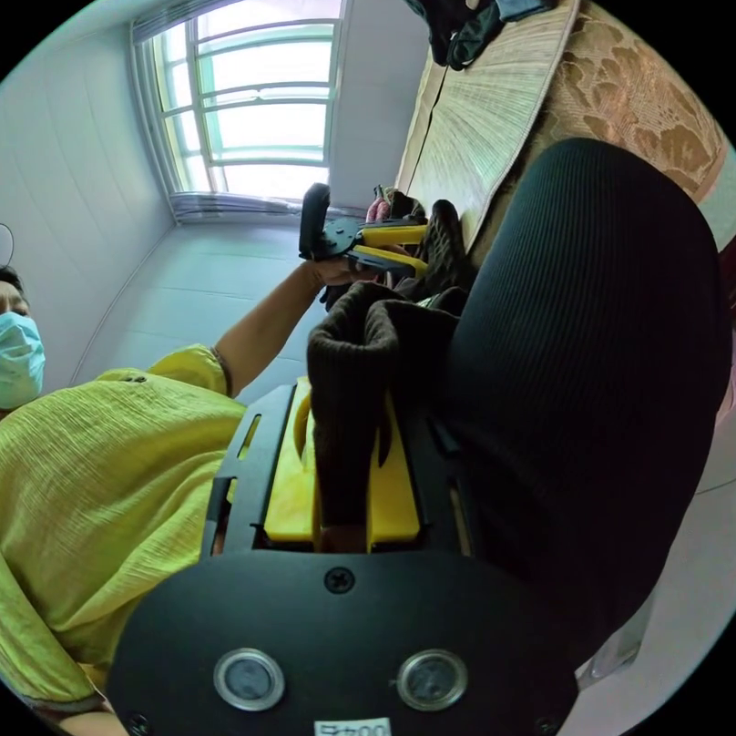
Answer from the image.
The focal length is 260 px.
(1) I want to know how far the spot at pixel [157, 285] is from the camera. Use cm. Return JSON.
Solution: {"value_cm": 273.5}
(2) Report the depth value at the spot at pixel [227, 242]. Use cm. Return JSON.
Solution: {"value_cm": 320.6}
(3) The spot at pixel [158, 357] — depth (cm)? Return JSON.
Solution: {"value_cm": 227.3}
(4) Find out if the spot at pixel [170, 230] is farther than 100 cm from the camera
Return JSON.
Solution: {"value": true}
